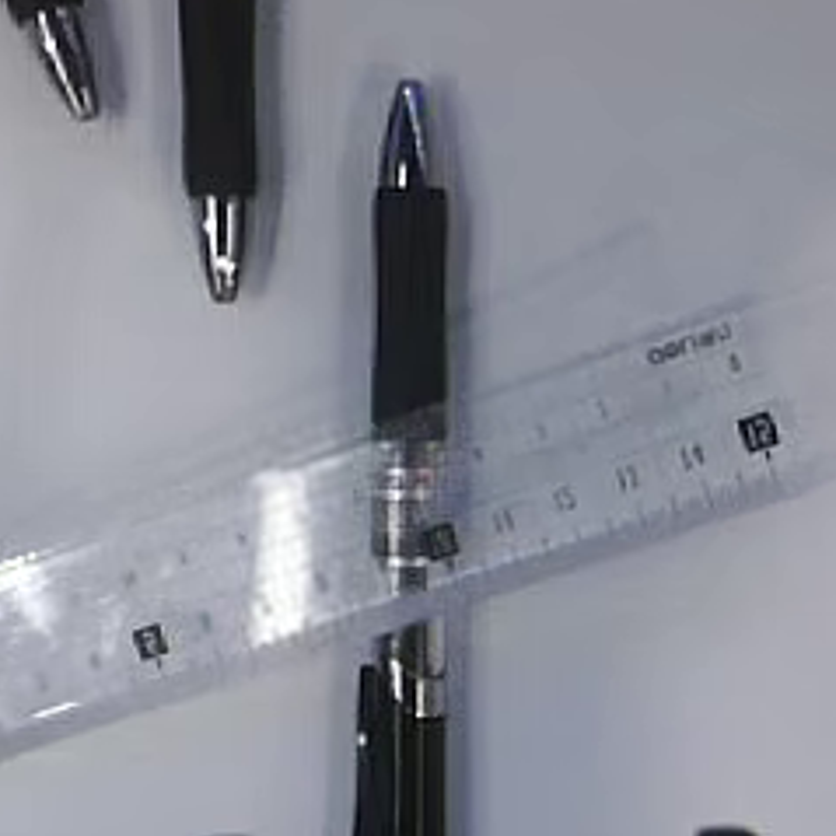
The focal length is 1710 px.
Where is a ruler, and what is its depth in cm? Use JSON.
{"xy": [750, 400], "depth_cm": 24.3}
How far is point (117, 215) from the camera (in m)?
0.271
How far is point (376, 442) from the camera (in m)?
0.262
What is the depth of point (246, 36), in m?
0.259
